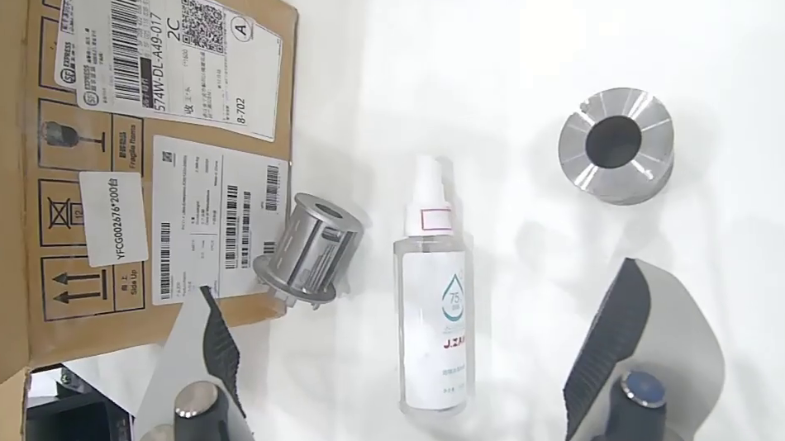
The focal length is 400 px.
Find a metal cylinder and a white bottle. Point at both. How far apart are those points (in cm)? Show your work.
Metal cylinder: at (615, 148), depth ≈ 15.4 cm
White bottle: at (430, 257), depth ≈ 21.1 cm
Difference across the image ≈ 8.4 cm
Depth difference = 21.1 − 15.4 = 5.7 cm
Total distance = √(difference across the image² + depth difference²) = √(8.4² + 5.7²) = 10.2 cm
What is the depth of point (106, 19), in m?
0.211
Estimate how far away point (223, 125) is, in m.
0.278
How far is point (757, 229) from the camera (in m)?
0.165
